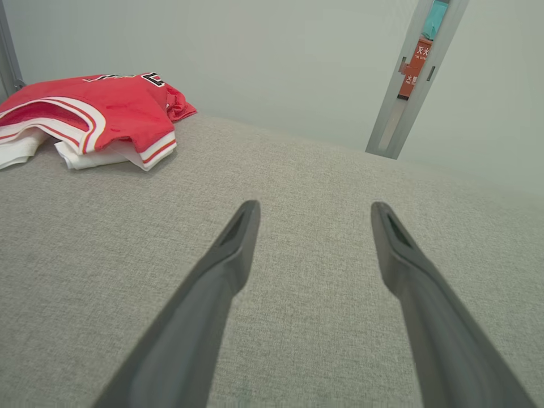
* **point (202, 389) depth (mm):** 65
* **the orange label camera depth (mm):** 620
